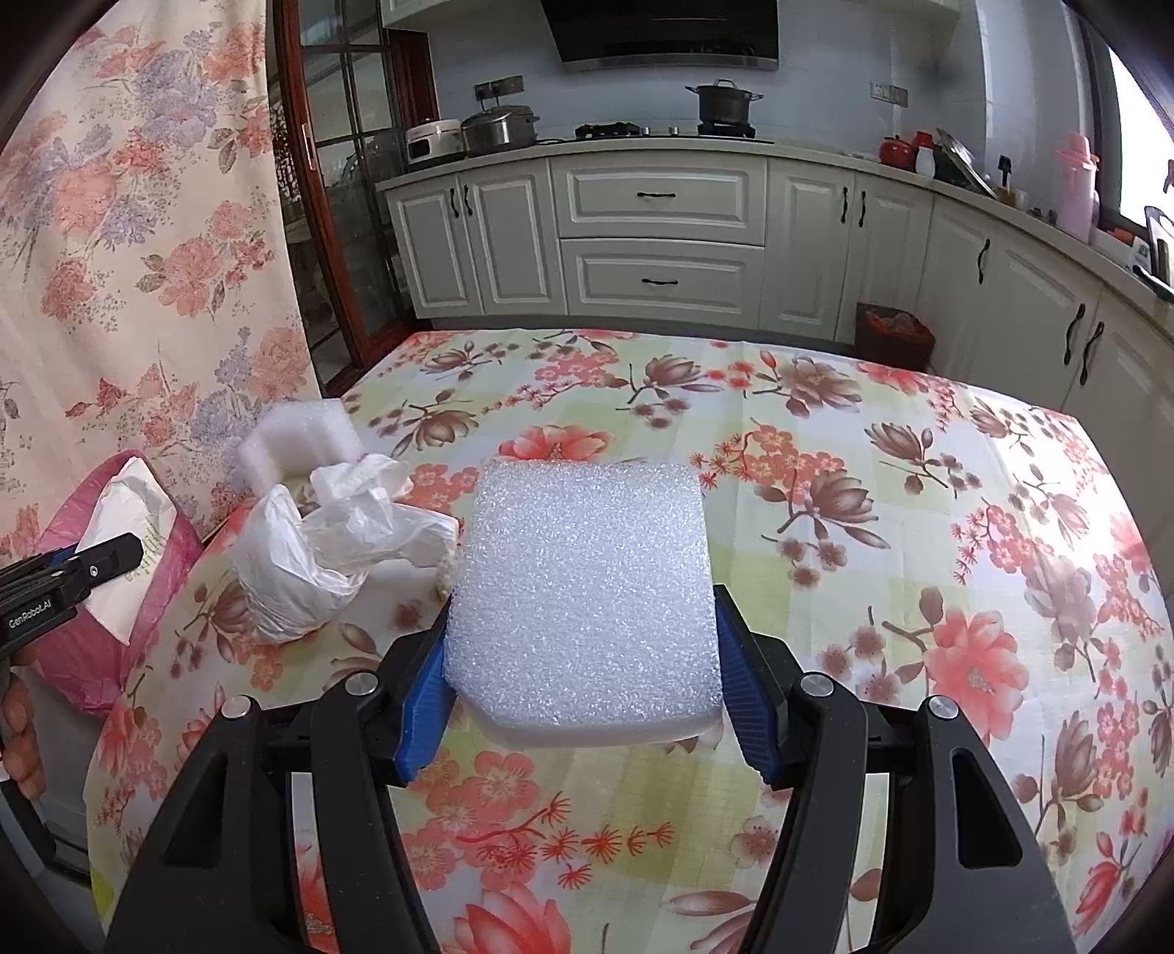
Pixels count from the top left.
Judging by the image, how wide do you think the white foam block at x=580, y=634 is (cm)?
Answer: 5.8 cm
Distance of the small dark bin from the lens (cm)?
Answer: 110.2 cm
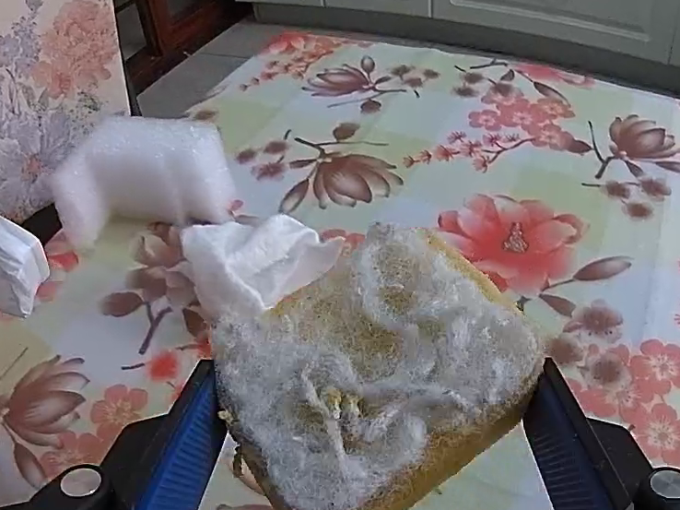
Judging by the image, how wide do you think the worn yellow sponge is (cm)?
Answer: 6.0 cm
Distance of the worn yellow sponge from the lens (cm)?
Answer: 10.3 cm
